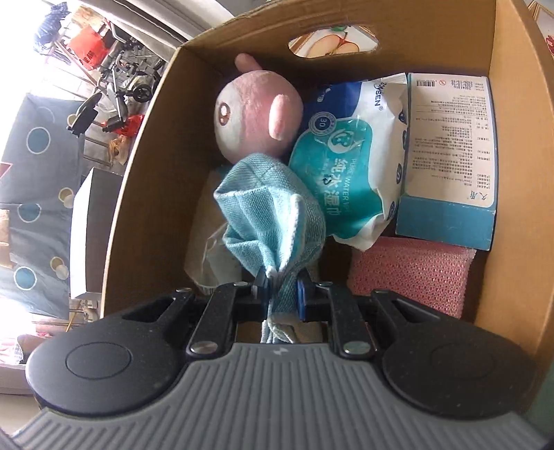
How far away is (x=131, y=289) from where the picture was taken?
0.199 meters

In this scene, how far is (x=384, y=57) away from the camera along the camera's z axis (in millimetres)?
179

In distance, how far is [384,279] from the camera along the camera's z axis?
0.561 feet

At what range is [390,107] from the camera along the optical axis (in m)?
0.169

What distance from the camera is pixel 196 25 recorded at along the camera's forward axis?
41.10 inches

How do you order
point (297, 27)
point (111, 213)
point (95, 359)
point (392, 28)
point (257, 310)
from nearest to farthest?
point (95, 359) < point (257, 310) < point (392, 28) < point (297, 27) < point (111, 213)

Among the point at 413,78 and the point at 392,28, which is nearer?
the point at 392,28

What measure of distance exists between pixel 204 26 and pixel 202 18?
6.1 cm

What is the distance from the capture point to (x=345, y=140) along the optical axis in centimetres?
17.9

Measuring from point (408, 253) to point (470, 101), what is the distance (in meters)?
0.132

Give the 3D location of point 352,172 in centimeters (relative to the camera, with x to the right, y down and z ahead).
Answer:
(4.9, -2.4, 16.9)

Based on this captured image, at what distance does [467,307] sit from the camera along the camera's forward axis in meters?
0.133

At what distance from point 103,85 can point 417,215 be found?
6.427 ft

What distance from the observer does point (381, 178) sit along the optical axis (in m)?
0.161

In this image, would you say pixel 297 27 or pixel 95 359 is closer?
pixel 95 359

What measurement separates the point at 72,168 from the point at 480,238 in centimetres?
222.4

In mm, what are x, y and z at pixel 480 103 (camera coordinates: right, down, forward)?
(156, -82, 145)

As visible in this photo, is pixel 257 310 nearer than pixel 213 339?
No

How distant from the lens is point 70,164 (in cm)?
148.7

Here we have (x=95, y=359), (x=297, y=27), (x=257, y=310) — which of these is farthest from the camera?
(x=297, y=27)

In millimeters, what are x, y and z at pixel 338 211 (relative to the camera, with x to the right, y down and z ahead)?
(39, 2, 173)

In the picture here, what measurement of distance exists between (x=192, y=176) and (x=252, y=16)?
0.518 ft

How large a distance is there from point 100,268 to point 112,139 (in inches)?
54.18
